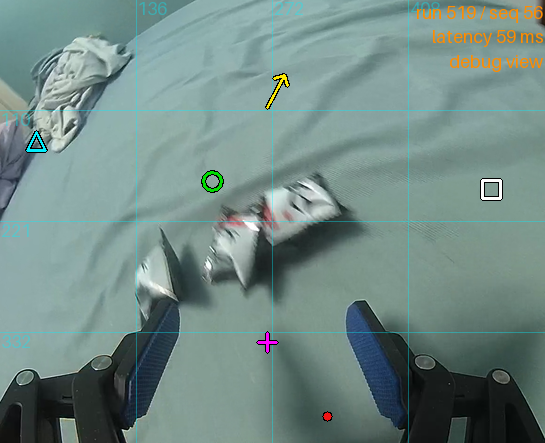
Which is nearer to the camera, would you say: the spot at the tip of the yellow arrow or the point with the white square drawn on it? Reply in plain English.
The point with the white square drawn on it is closer.
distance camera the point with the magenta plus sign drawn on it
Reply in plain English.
About 16.6cm.
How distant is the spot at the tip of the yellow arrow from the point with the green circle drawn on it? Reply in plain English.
Around 13.7cm, point to point.
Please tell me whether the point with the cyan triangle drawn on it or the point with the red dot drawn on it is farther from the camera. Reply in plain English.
The point with the cyan triangle drawn on it is more distant.
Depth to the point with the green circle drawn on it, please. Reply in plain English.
The camera is 23.9cm from the point with the green circle drawn on it.
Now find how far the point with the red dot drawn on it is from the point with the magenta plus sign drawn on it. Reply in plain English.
Somewhere around 5.9cm.
